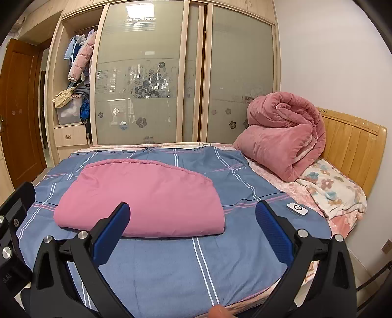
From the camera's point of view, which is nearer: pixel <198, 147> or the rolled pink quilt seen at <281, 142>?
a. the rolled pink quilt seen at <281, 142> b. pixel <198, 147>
a

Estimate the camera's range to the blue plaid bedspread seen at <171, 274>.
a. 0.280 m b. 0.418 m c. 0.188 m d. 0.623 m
a

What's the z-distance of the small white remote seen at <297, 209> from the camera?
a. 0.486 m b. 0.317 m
a

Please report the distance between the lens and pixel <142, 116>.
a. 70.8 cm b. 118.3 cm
b

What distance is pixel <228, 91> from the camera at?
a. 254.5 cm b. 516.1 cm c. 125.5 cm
c

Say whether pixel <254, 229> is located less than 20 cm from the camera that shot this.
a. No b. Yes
a

